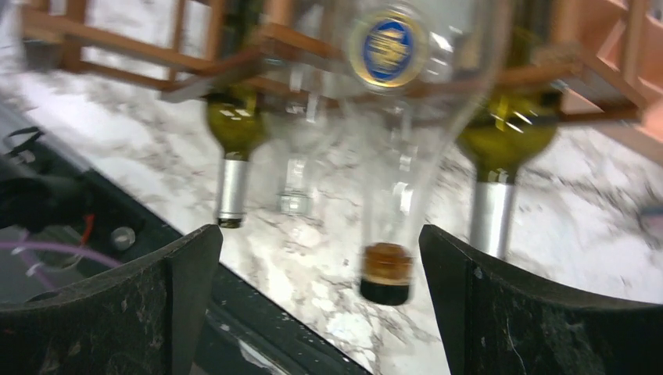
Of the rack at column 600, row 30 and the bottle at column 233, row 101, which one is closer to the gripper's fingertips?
the bottle
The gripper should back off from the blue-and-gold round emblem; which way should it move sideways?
left
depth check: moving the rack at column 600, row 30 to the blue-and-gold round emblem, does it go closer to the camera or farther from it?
closer
